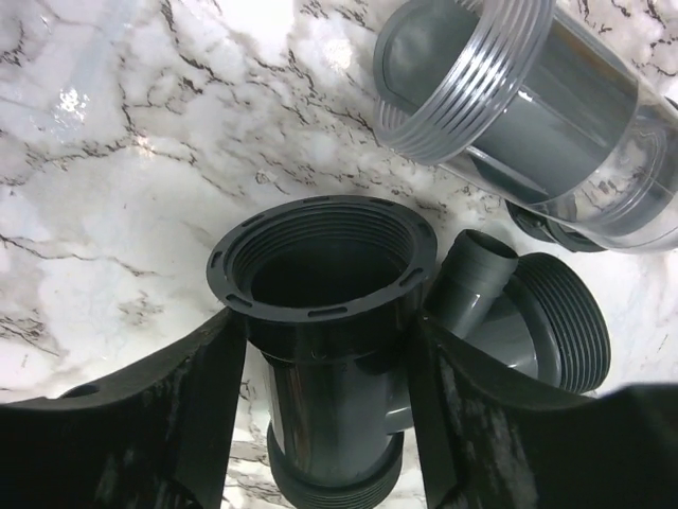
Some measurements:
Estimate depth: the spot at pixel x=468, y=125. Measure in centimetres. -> Somewhere near 10.1 centimetres.
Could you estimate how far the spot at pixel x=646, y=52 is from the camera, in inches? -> Its depth is about 6.1 inches.
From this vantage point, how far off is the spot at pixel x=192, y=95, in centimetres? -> Looks like 13.4 centimetres.
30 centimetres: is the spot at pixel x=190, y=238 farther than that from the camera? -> no
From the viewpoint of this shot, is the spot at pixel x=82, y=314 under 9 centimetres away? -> no
